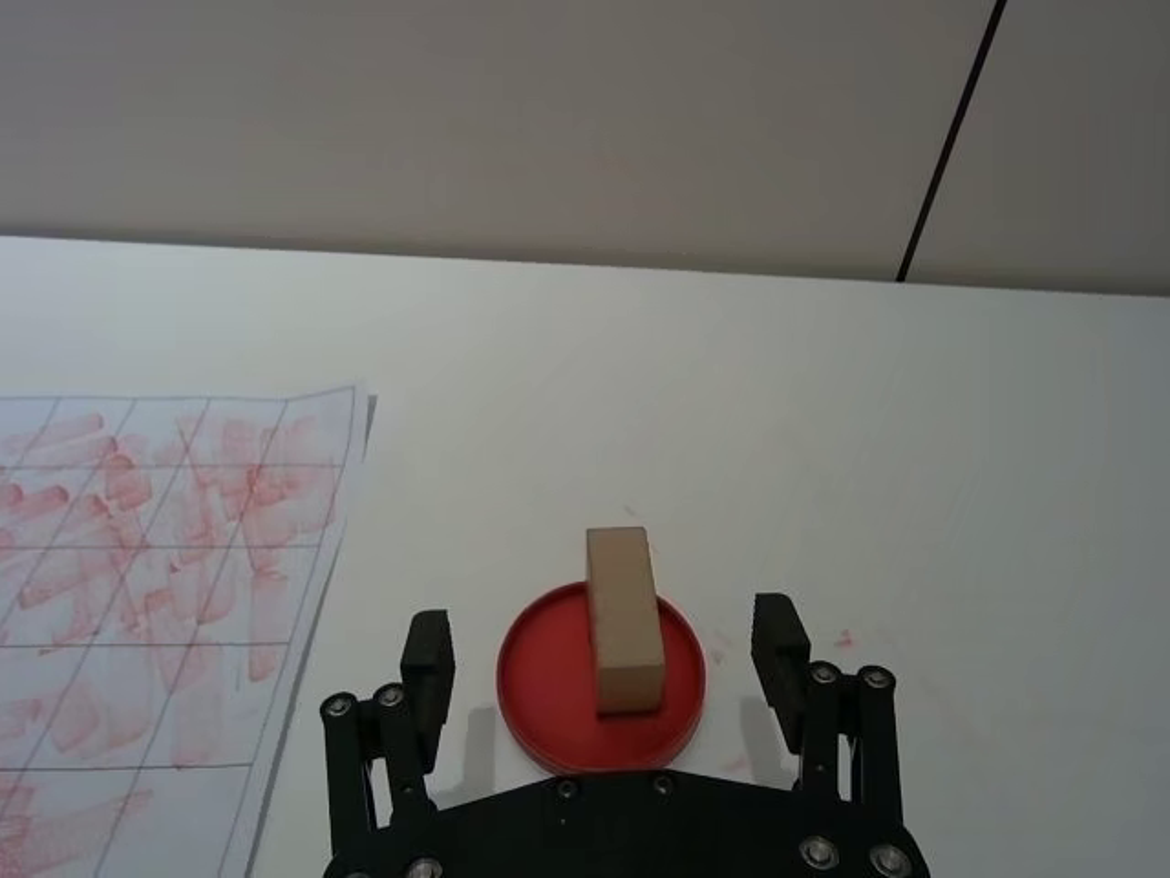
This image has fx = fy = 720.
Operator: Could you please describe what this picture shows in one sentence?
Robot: A black two-fingered gripper is over a white surface, with a tan block resting on a shallow red dish or lid between its fingers and a sheet of paper with a drawn grid and red smears to the left.
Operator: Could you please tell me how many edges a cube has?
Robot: Twelve edges
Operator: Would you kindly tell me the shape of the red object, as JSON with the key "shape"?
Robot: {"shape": "round"}
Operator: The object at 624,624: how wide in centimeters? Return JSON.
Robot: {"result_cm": 2.0}
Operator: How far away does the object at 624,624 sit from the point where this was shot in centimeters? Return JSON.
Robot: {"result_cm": 20.9}
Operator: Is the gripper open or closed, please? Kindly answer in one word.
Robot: Open
